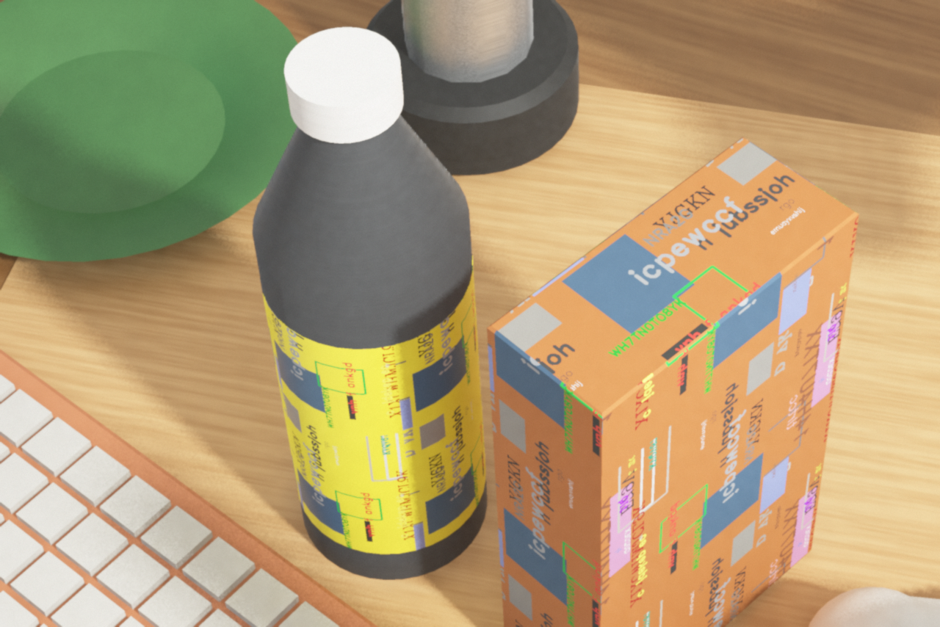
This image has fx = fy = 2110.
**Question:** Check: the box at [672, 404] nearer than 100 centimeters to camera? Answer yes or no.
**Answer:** Yes

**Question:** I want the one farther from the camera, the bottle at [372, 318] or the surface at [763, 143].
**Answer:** The surface at [763, 143]

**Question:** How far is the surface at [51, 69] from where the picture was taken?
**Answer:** 83.2 centimeters

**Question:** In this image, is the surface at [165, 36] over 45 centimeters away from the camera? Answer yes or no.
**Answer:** Yes

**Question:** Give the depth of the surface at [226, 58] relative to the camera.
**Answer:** 82.5 centimeters

